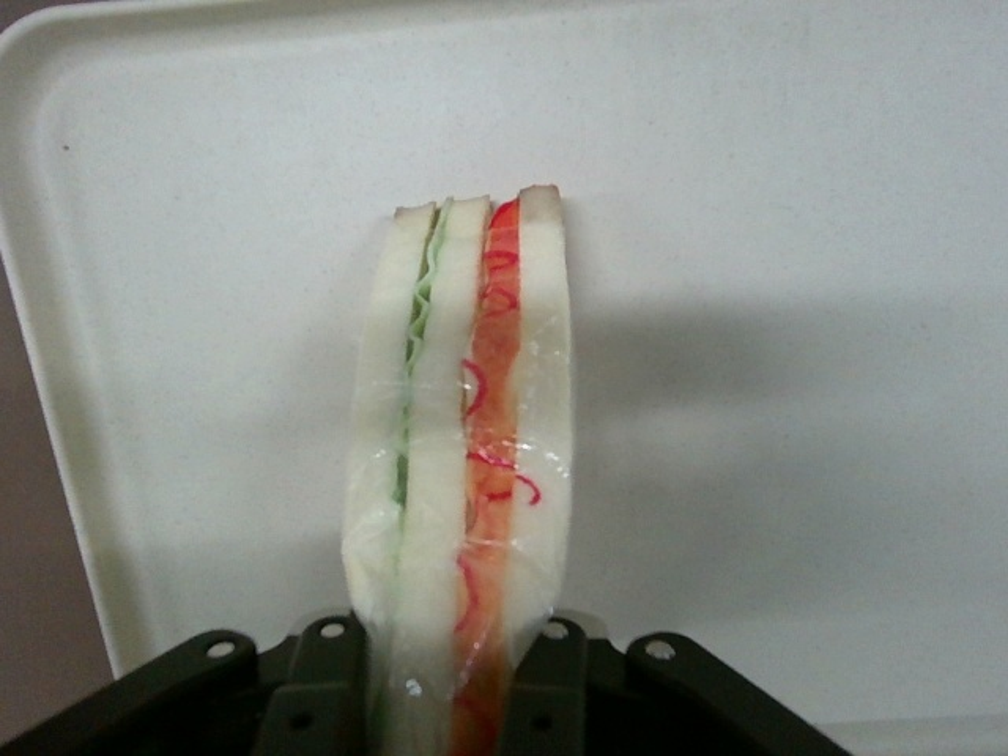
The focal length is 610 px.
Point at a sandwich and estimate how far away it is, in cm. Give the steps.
Location: (465, 473)
Opposite edges: (348, 466), (571, 475)
Size in pixels = √((571 − 348)² + (475 − 466)²) = 223 px
Actual size ≈ 4.5 cm
Depth = focal length × actual size ÷ size in pixels = 610 × 4.5 ÷ 223 = 12.3 cm
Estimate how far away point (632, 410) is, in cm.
19.2
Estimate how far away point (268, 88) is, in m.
0.17
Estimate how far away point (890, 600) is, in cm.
20.5
